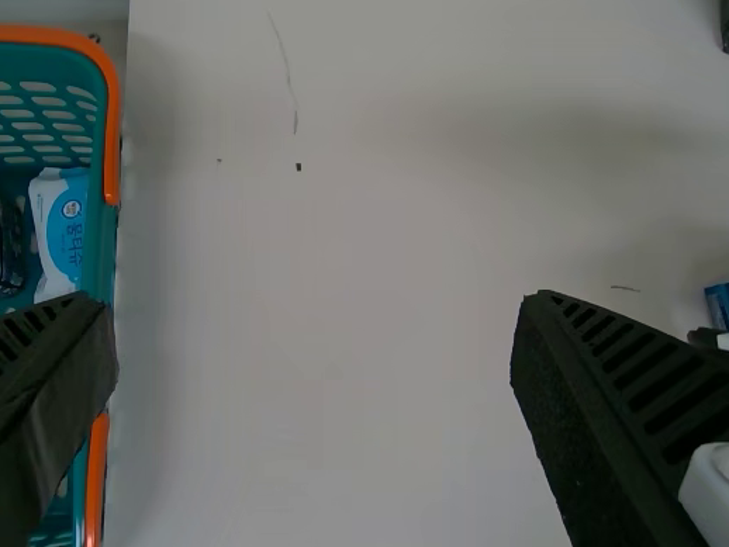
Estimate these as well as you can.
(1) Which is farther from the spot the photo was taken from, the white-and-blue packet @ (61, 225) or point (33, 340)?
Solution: The white-and-blue packet @ (61, 225)
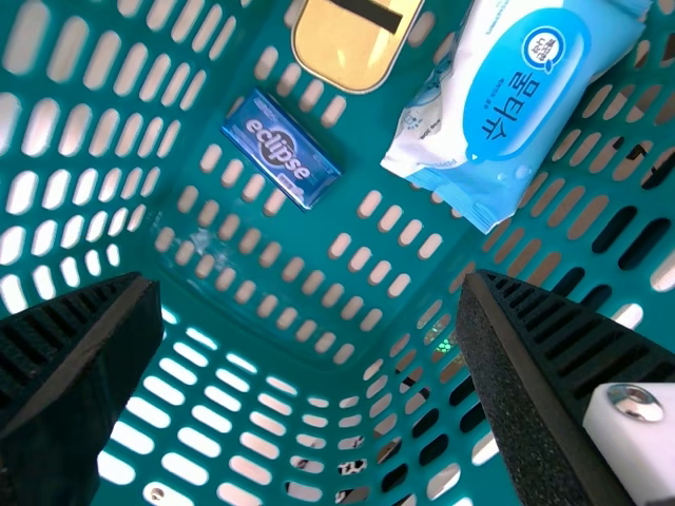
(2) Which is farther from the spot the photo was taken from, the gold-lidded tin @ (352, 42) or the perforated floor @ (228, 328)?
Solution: The perforated floor
